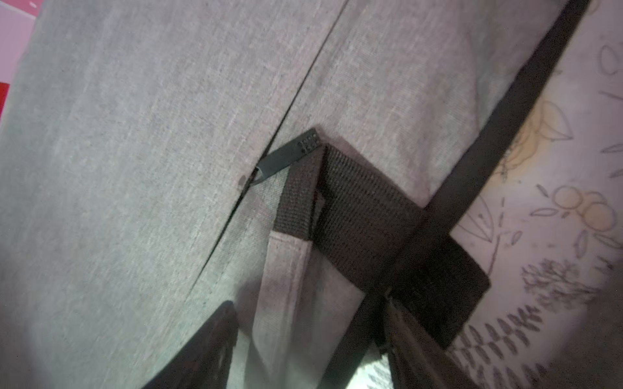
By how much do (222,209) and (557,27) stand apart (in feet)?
0.490

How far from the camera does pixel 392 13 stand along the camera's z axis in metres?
0.090

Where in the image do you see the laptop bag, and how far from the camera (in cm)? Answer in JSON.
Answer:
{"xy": [135, 168], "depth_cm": 11.0}

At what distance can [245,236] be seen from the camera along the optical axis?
10.1 centimetres

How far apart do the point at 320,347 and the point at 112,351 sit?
107 millimetres

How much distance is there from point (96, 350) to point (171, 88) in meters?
0.133

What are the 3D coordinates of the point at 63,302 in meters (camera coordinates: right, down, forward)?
(-0.135, 0.057, 0.120)

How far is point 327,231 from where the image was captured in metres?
0.096

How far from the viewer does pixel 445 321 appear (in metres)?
0.088

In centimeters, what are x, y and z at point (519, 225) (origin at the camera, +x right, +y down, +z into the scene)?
(8.4, 1.2, 8.7)

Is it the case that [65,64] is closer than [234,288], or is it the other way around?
[234,288]

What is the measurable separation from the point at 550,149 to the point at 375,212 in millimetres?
70

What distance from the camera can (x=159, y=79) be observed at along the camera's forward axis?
0.354 ft

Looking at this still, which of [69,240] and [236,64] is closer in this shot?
[236,64]

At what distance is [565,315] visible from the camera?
0.081m

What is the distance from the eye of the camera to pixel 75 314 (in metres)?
0.118

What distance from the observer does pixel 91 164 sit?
11.7 centimetres
